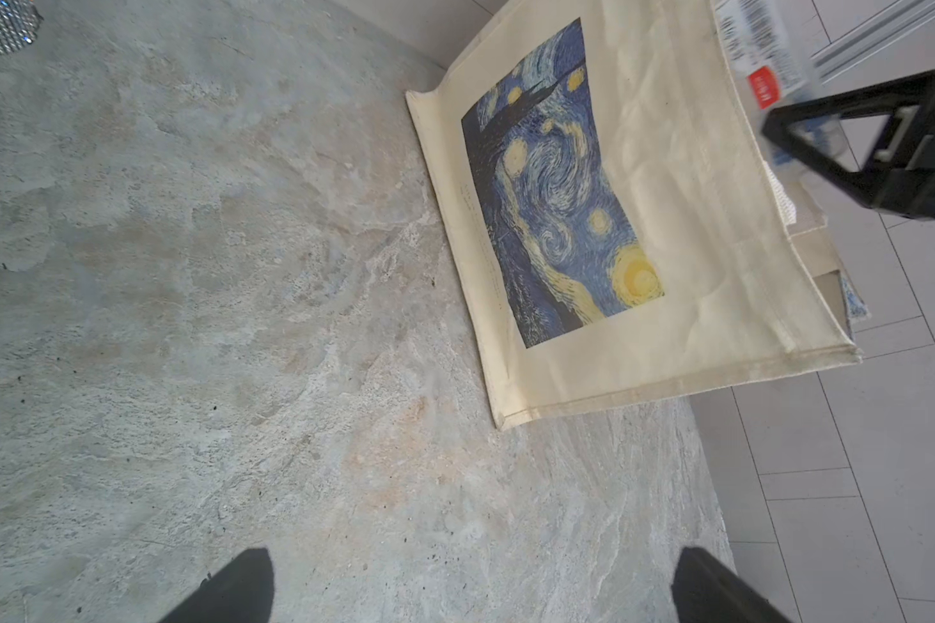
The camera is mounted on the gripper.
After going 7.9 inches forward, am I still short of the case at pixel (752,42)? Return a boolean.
true

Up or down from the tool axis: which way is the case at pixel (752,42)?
up

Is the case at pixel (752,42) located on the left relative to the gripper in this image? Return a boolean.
false

